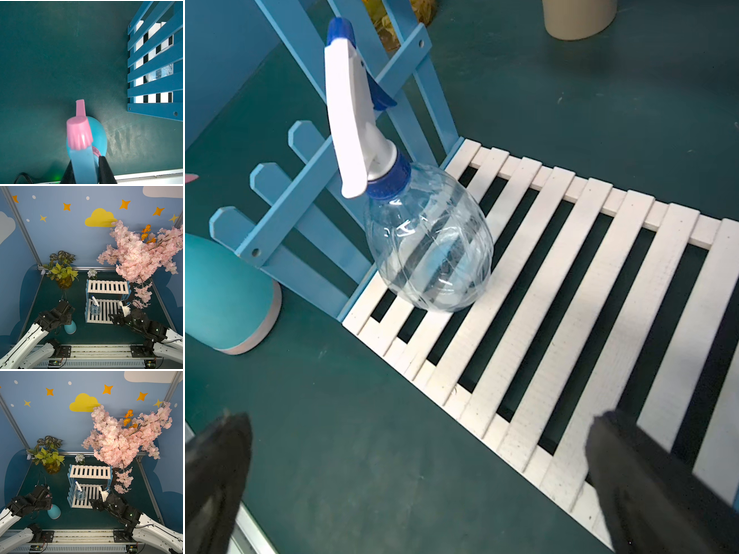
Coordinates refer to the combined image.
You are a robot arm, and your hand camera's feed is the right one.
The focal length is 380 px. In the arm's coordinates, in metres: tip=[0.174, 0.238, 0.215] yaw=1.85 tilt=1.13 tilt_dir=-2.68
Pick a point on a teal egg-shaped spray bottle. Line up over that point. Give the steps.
Teal egg-shaped spray bottle: pixel (197, 286)
Where the gripper would land: (520, 500)
Gap right in the image ≈ -0.242 m
Gap up in the image ≈ 0.142 m
Image right, in the arm's axes = (cos(yaw), sin(yaw)) = (cos(1.85), sin(1.85)) = (-0.276, 0.961)
Image up, in the arm's axes = (-sin(yaw), cos(yaw)) = (-0.961, -0.276)
Move = gap right × image right + gap up × image up = -0.242 × (-0.276, 0.961) + 0.142 × (-0.961, -0.276) = (-0.070, -0.272) m
Goal = tip + move = (0.174, 0.238) + (-0.070, -0.272) = (0.104, -0.034) m
Length of the move = √((-0.070)² + (-0.272)²) = 0.281 m
Lined up before moving (within 0.02 m)? 0.281 ≥ 0.02, so no
